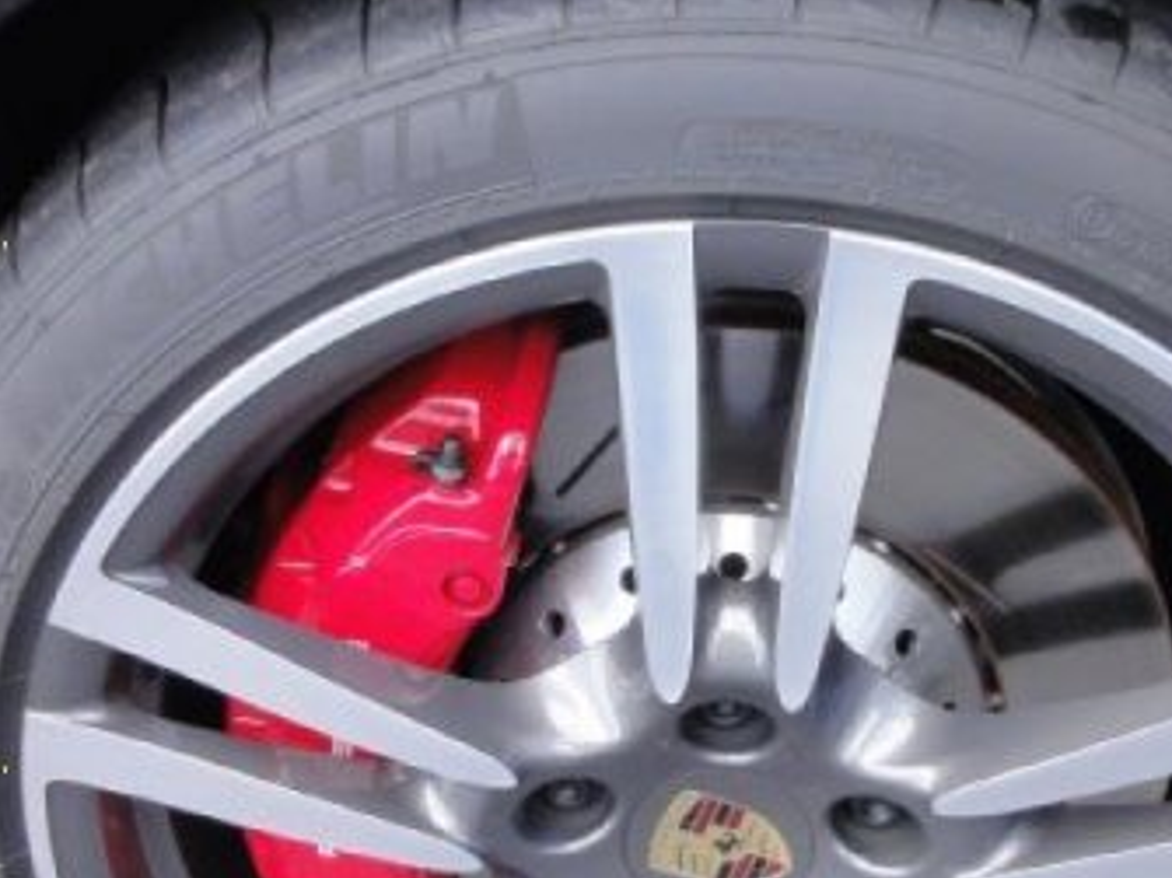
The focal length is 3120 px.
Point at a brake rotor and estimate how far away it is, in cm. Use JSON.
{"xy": [918, 585], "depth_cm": 133.1}
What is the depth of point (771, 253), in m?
1.17
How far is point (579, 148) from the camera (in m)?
1.15
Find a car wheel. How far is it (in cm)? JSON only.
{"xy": [760, 655], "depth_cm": 125.7}
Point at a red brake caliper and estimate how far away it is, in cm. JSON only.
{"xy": [407, 606], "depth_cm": 132.4}
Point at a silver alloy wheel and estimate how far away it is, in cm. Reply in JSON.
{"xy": [799, 778], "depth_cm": 128.3}
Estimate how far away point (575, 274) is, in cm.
117.3
